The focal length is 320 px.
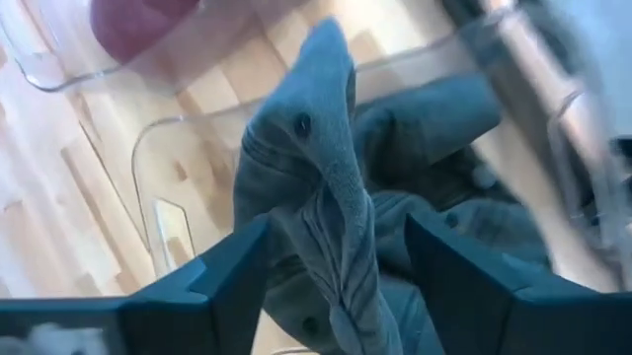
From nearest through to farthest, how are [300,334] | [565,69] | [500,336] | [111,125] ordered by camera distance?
1. [500,336]
2. [300,334]
3. [565,69]
4. [111,125]

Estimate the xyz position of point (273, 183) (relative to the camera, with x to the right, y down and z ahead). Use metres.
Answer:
(-0.015, 0.003, 0.116)

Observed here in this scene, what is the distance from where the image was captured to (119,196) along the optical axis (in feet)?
1.135

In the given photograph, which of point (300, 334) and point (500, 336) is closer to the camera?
point (500, 336)

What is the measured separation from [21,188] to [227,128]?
0.957ft

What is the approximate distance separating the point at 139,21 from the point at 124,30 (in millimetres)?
21

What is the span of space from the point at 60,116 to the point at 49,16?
0.110 metres

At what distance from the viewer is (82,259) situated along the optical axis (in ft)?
1.208

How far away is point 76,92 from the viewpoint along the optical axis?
1.151 ft

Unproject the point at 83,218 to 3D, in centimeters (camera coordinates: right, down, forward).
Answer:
(-26.2, 4.8, 36.3)

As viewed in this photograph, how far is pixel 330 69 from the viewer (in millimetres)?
103

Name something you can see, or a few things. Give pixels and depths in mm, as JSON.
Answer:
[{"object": "hat", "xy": [326, 117], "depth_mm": 97}]

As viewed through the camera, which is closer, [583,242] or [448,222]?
[448,222]

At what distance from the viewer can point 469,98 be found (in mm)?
205

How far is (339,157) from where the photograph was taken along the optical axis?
9.6 centimetres

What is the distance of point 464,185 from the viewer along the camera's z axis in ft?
0.753

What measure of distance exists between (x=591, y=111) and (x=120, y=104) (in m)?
0.410

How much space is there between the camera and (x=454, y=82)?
212 mm
